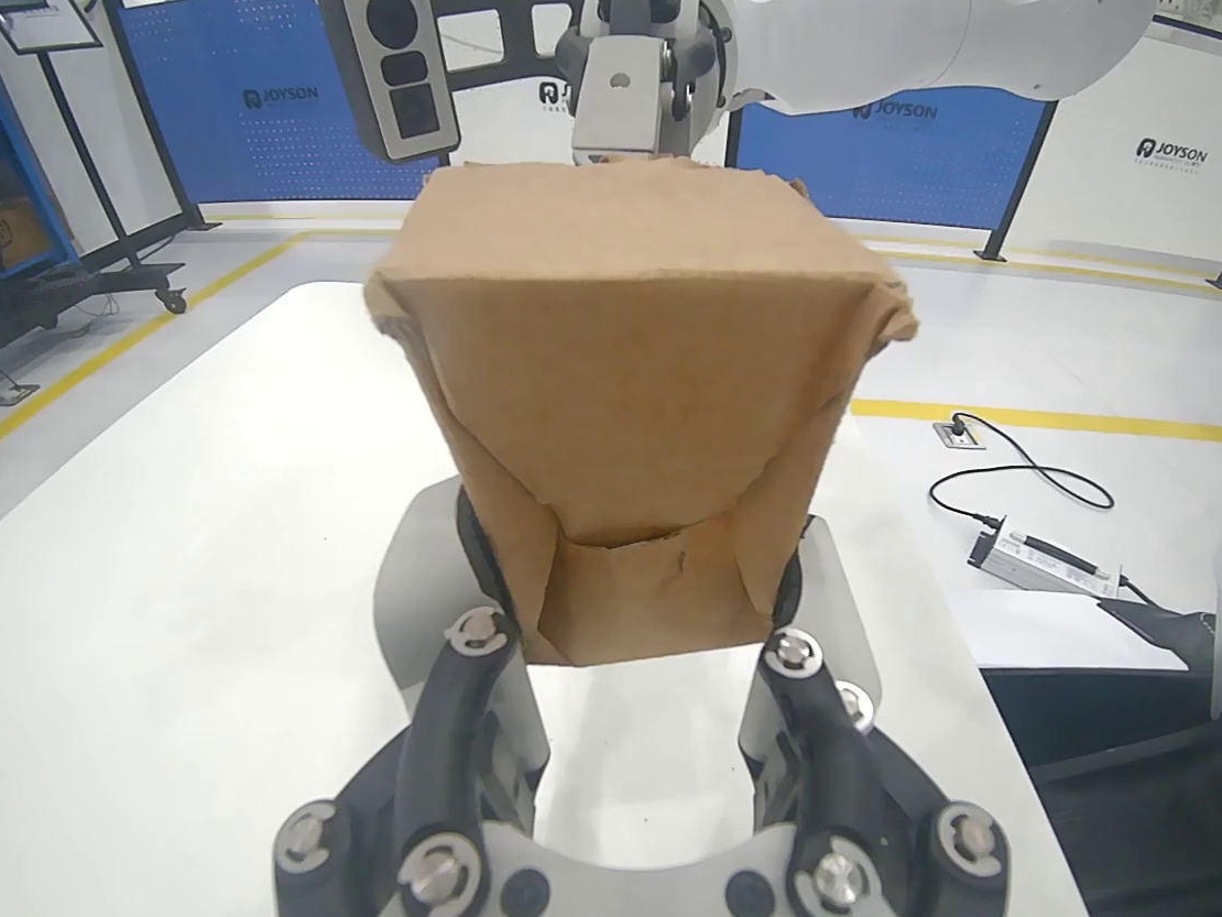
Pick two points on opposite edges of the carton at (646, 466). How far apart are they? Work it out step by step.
True size ≈ 9.8 cm
Opposite edges: (635, 158), (653, 658)
Apparent size = √((653 − 635)² + (658 − 158)²) = 500 px
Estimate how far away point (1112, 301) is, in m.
2.409
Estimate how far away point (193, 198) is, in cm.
269.6
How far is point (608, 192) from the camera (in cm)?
7.9
